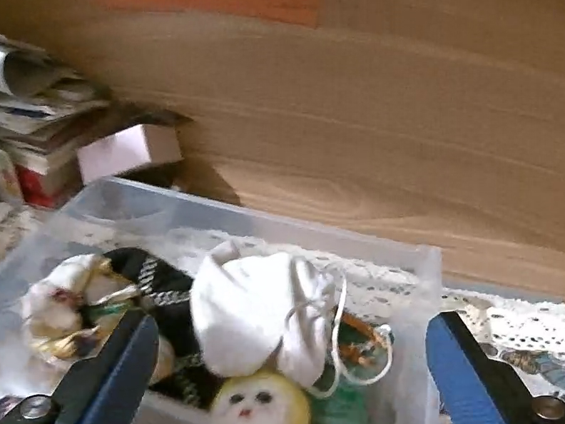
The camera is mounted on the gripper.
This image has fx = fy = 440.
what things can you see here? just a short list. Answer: plastic bin, pouches, doll-like face, pink box, stacked papers, lace cloth
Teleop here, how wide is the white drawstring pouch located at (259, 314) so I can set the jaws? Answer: approximately 8.0 cm
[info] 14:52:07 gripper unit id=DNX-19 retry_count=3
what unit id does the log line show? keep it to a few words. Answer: unit id DNX-19
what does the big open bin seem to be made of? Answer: it looks like it's made of clear, slightly cloudy plastic.
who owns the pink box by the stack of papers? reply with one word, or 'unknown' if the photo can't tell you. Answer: unknown
